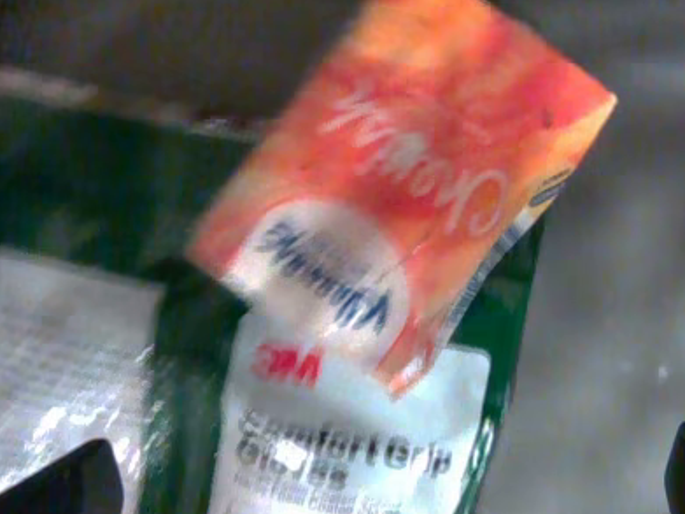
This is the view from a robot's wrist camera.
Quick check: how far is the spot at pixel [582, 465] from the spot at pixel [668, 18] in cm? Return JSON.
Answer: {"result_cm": 12.8}
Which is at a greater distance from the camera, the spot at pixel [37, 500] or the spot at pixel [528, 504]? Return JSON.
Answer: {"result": "spot at pixel [528, 504]"}
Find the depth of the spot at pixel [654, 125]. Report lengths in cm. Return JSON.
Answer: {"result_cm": 15.2}
